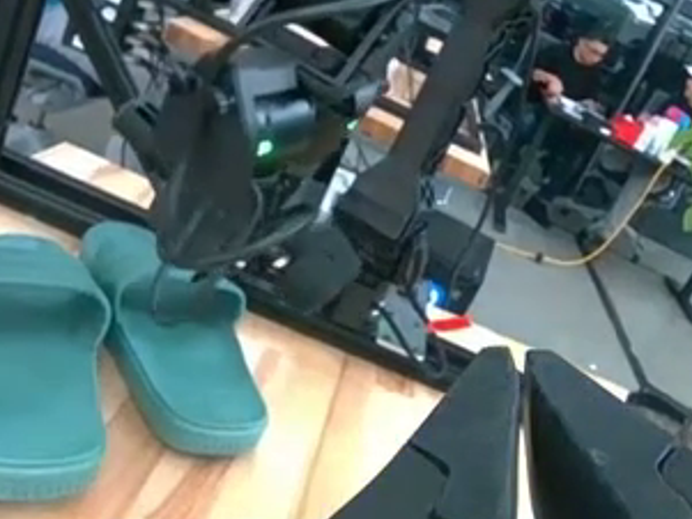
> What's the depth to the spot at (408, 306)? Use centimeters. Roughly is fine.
76 cm
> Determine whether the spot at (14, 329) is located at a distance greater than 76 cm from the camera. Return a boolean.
false
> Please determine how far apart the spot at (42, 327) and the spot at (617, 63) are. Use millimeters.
4527 mm
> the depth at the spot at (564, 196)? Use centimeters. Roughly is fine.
468 cm
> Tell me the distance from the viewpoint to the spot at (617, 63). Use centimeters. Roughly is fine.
445 cm
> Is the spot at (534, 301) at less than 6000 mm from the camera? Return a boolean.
true
